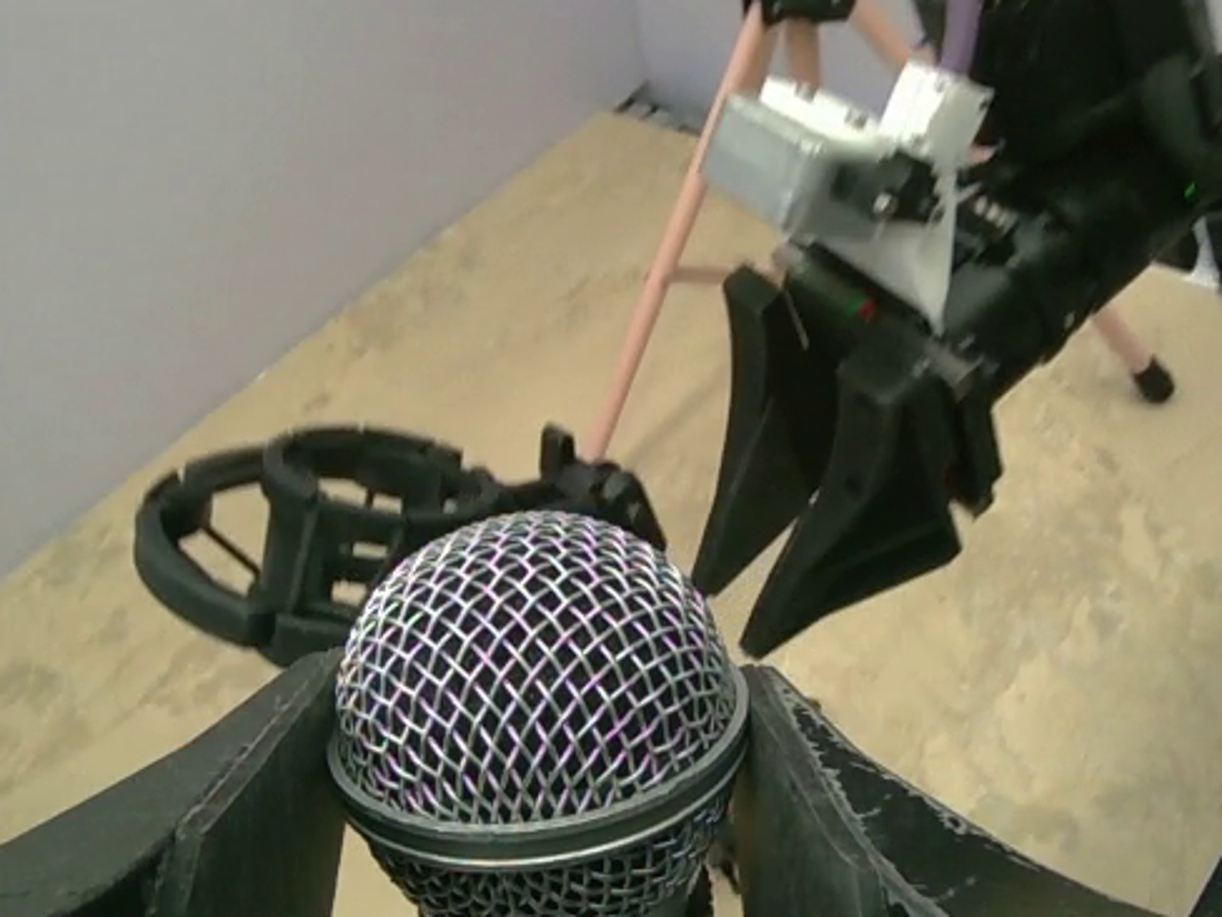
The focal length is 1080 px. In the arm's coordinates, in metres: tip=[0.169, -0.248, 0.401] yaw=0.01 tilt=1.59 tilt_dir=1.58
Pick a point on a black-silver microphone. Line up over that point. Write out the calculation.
Black-silver microphone: at (539, 682)
Where the gripper would land: (548, 676)
Error right in the picture: about 0.005 m
Error up in the picture: about -0.016 m
Picture right, in the arm's axes = (cos(yaw), sin(yaw)) = (cos(0.01), sin(0.01)) = (1.000, 0.010)
Picture up, in the arm's axes = (-sin(yaw), cos(yaw)) = (-0.010, 1.000)
Move = error right * picture right + error up * picture up = 0.005 * (1.000, 0.010) + (-0.016) * (-0.010, 1.000) = (0.005, -0.016) m
Target = tip + move = (0.169, -0.248) + (0.005, -0.016) = (0.174, -0.264) m
Distance to move = sqrt(0.005^2 + (-0.016)^2) = 0.017 m
Lined up before moving (within 0.02 m)? 0.017 < 0.02, so yes
